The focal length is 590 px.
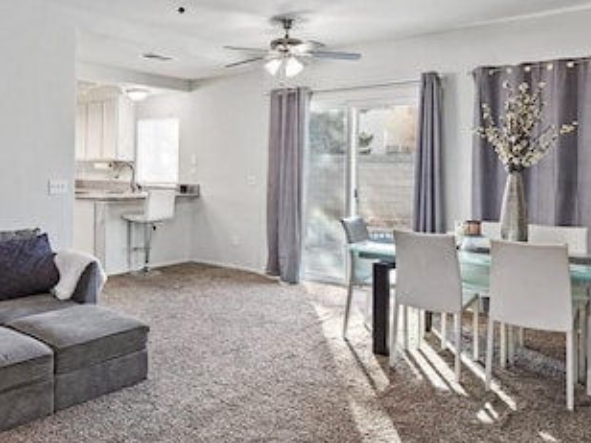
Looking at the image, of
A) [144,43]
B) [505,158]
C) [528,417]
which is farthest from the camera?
[144,43]

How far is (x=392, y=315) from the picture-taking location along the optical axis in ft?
13.9

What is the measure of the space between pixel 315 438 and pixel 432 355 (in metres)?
1.55

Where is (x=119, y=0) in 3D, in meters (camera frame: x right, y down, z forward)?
(-1.34, -1.69, 4.22)

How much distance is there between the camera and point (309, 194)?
6647mm

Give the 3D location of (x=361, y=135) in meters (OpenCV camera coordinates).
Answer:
(0.66, -0.92, 6.25)

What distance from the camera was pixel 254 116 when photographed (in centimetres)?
688

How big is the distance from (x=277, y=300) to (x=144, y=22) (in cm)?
284

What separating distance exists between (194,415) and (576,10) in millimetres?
4180

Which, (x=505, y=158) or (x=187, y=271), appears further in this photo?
(x=187, y=271)

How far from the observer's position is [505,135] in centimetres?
425

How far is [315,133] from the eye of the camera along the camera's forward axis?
257 inches

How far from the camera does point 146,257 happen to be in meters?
6.71

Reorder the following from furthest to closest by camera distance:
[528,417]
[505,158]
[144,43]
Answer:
[144,43] → [505,158] → [528,417]

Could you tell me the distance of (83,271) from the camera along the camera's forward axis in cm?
370

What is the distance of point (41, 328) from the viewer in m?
3.09

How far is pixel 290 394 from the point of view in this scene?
11.3ft

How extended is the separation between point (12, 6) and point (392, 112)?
3697 millimetres

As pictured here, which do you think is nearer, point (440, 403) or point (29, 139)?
point (440, 403)

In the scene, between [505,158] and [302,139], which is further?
[302,139]

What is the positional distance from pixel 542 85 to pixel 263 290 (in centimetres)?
311

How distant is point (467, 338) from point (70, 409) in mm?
2886

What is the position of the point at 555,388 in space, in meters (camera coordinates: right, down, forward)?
(1.46, 0.94, 3.74)
